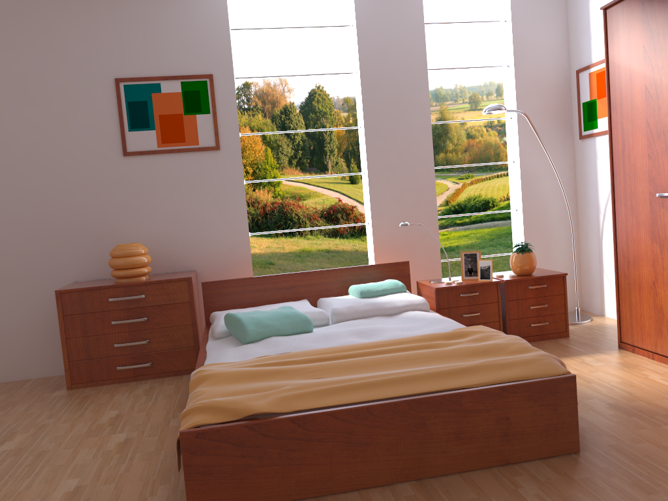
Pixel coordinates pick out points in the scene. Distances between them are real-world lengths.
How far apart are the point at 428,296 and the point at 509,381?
5.40ft

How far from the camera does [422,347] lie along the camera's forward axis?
2.55m

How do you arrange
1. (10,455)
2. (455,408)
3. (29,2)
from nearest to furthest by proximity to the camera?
(455,408) → (10,455) → (29,2)

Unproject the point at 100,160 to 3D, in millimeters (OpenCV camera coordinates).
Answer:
(-1571, -602, 3885)

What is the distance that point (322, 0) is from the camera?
6.13 meters

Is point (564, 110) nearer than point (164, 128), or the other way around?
point (164, 128)

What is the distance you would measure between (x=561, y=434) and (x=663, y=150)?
1.68 meters

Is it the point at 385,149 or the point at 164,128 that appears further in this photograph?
the point at 385,149

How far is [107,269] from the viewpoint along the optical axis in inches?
155

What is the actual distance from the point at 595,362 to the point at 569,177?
178cm

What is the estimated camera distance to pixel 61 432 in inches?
111

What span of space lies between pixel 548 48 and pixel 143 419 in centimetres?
382

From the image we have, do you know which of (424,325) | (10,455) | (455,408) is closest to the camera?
(455,408)

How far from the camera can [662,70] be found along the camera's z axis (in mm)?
2916

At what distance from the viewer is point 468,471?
208 cm

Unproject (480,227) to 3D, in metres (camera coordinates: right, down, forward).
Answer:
(1.60, -0.25, 6.30)

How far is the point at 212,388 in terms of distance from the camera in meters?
2.26

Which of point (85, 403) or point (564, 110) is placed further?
point (564, 110)

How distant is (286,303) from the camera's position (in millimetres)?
3722

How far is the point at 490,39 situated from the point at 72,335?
4.97m

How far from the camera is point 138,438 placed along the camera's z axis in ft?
8.74

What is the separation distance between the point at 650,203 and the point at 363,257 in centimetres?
356

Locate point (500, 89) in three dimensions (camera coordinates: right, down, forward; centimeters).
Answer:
(176, -171, 614)
